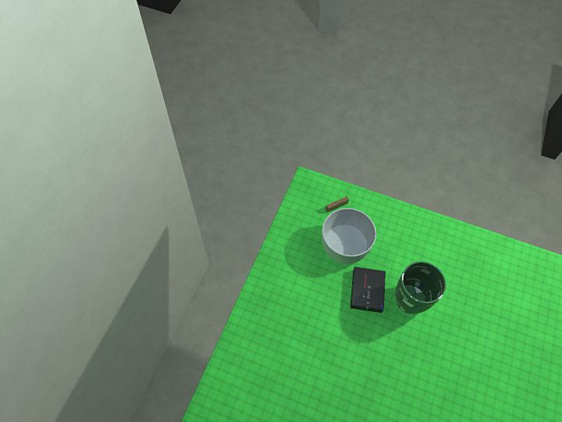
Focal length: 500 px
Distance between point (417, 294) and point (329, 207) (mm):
258
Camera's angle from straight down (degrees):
29
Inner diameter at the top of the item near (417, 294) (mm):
76
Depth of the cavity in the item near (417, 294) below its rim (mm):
97
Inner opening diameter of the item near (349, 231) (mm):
105
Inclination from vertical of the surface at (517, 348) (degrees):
90
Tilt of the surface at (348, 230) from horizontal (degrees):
1
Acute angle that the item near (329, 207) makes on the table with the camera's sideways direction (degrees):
27
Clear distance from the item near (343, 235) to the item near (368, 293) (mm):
8
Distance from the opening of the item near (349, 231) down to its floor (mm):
57
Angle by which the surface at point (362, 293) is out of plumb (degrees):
90
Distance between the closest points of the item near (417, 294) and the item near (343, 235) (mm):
79
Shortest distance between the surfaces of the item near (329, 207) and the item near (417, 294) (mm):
213
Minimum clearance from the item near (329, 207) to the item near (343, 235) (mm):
35
